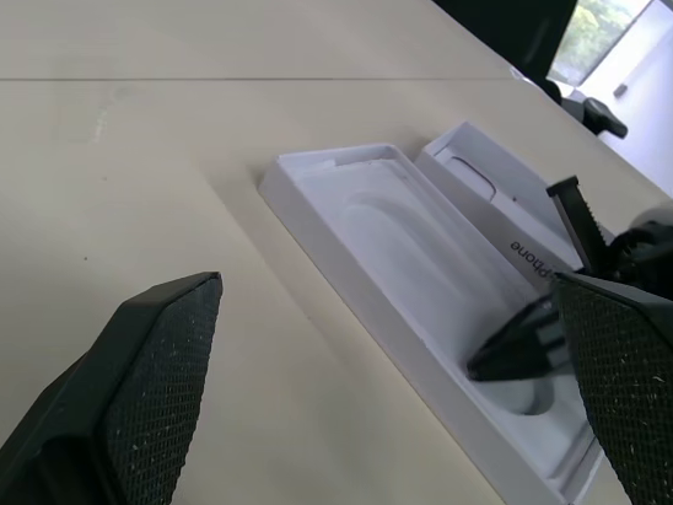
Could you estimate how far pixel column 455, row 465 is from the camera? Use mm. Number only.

180

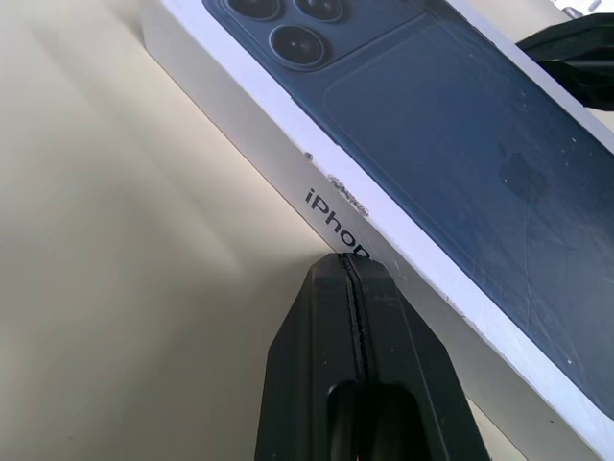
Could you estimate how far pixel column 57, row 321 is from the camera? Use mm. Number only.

82

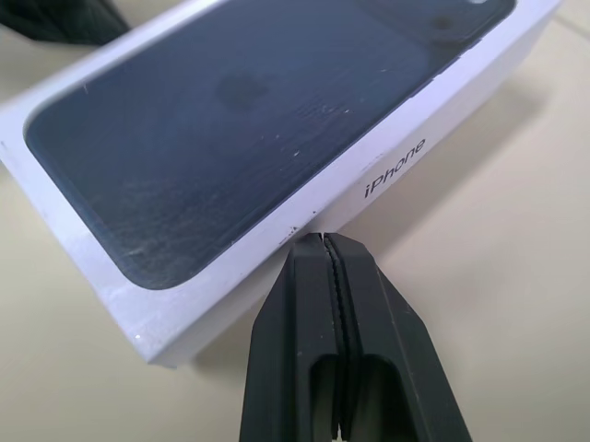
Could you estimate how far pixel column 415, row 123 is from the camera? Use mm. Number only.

102

